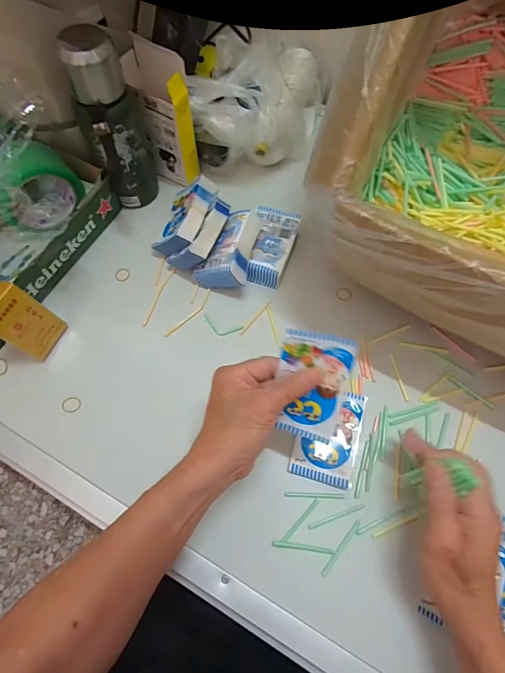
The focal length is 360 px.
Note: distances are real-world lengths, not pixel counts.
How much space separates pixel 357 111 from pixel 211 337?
1.155 ft

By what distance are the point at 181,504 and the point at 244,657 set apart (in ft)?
0.80

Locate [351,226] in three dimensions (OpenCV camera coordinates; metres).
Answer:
(0.088, -0.098, 0.324)

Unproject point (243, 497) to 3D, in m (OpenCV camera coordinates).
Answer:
(-0.010, 0.172, 0.389)

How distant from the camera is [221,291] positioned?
1.609ft

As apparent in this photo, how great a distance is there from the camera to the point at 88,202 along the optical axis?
0.47m

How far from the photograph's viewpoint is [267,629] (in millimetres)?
362

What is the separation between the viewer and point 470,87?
425 mm

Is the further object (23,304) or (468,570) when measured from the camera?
(23,304)

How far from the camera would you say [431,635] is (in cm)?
34.4

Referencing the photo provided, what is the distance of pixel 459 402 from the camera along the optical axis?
0.43 m

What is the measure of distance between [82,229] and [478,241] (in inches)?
18.89

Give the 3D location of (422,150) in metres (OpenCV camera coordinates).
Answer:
(0.189, -0.207, 0.404)

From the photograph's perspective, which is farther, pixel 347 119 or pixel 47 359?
pixel 47 359

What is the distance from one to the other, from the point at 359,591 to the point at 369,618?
2.4cm

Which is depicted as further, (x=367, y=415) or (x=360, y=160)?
(x=367, y=415)

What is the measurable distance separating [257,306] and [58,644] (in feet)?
1.23

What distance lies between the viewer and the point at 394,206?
15.36 inches

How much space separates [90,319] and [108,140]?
22.5cm

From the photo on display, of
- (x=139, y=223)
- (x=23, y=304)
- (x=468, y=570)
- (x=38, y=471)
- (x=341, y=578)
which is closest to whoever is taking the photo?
(x=468, y=570)

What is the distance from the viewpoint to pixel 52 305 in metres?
0.48

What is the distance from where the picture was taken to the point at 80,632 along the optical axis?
260 mm

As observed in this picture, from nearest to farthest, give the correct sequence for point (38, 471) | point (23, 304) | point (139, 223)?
point (23, 304) → point (38, 471) → point (139, 223)
